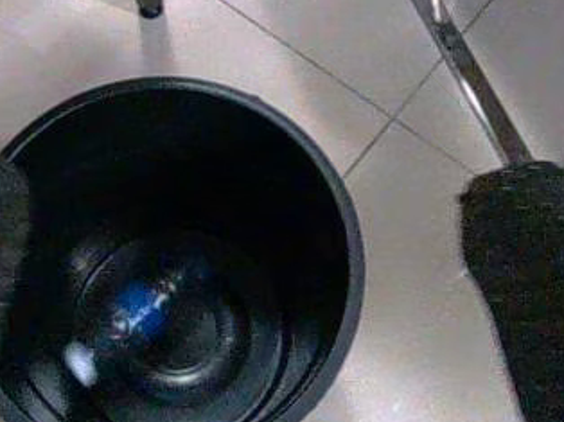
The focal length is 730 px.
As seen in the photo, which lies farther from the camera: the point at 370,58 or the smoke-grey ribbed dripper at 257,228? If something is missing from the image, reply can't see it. can't see it
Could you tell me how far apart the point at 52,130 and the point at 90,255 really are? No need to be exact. 19 centimeters
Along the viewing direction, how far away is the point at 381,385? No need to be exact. 64 centimeters
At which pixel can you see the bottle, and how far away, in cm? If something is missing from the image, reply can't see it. 146,309, 63 centimeters
